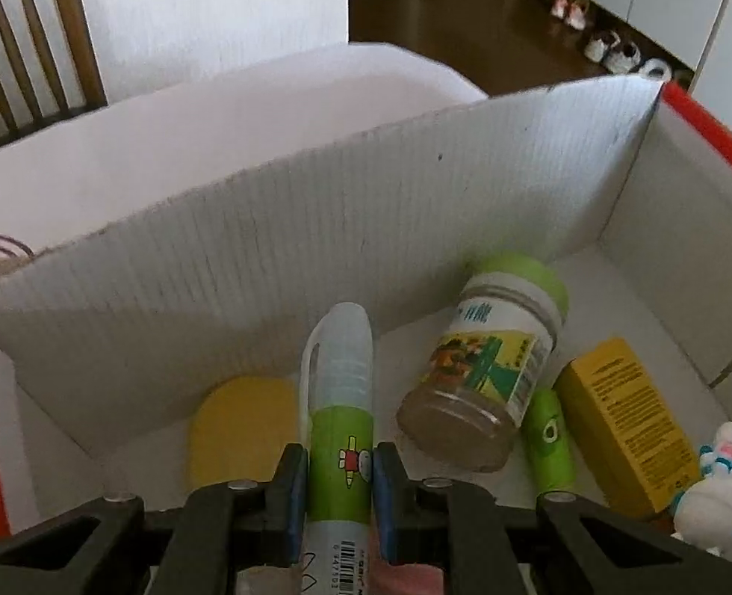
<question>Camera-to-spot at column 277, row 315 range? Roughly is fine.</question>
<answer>204 millimeters</answer>
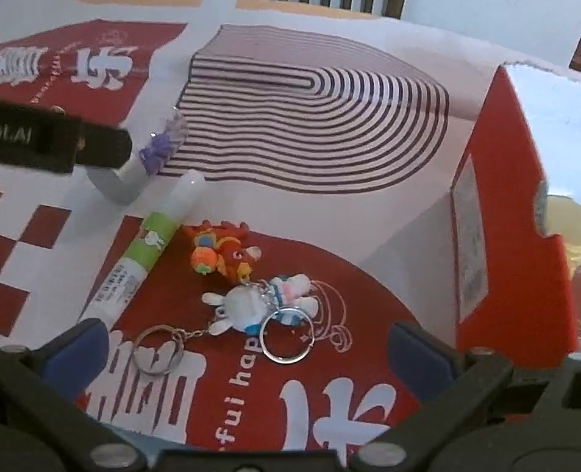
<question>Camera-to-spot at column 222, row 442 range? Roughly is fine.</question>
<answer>202 millimeters</answer>
